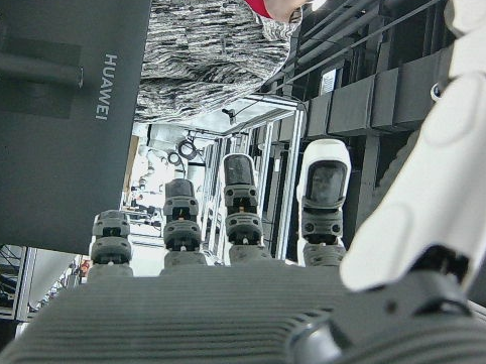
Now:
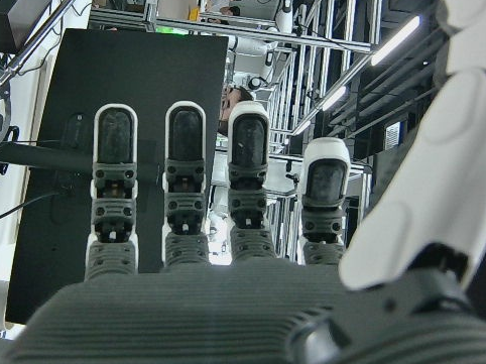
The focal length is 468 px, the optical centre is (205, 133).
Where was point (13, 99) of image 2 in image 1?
out of view
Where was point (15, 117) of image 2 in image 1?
out of view
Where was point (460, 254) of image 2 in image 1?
on the gripper
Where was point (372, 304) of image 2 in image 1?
on the gripper
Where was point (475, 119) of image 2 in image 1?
moved
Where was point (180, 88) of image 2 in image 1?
out of view
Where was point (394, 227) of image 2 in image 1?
on the gripper
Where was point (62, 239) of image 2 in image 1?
out of view
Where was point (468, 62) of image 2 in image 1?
on the gripper
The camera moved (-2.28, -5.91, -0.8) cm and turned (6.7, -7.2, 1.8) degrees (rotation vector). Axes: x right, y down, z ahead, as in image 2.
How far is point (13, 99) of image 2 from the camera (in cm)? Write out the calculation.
Same point in image 1: out of view, so can't triangulate
Depth by eye ≈ 94.1 cm
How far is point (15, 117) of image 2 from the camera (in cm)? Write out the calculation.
Same point in image 1: out of view, so can't triangulate
Depth by eye ≈ 95.7 cm
